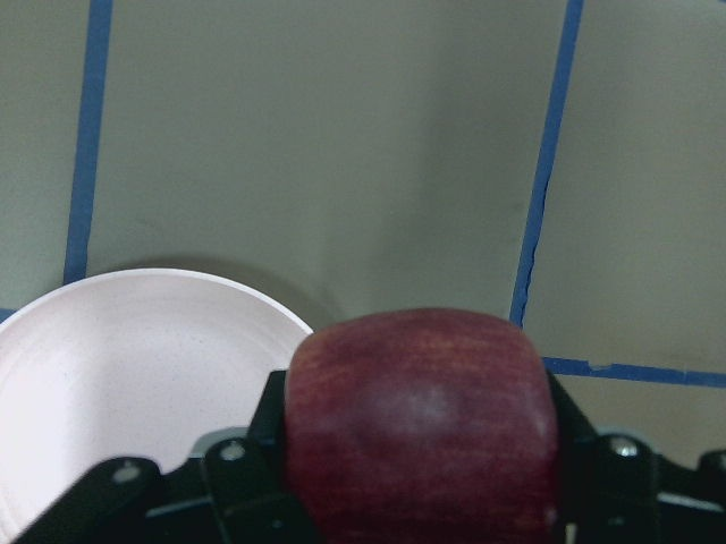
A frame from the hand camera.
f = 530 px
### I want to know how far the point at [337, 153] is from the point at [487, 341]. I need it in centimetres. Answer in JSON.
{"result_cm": 17.6}

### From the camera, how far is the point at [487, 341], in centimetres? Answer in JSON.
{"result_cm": 13.0}

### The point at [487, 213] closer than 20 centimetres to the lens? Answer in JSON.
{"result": false}

